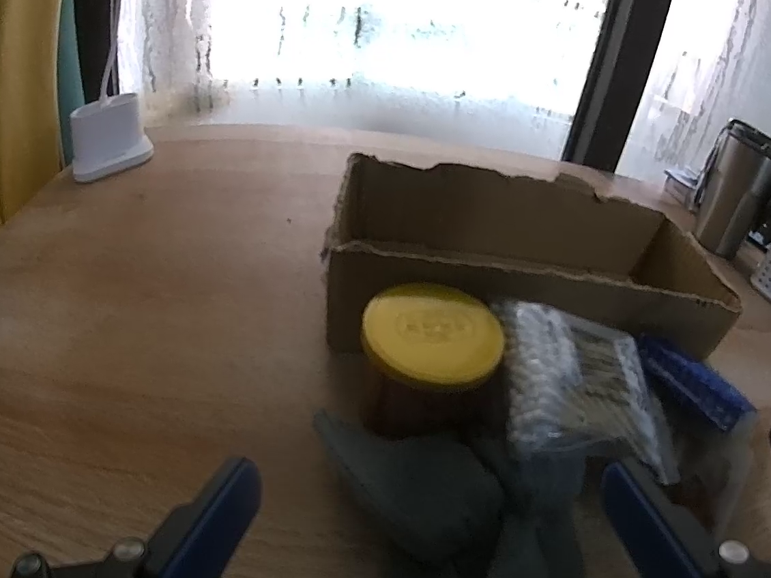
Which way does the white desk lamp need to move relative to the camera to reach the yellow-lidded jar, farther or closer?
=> closer
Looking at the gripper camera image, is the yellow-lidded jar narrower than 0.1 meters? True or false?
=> true
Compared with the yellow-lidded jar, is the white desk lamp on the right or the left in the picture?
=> left
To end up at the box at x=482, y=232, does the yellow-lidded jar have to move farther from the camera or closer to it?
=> farther
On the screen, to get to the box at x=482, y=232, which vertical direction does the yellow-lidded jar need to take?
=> up
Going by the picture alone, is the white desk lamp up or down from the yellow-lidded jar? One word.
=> up
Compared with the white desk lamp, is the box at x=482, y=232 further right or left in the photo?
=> right
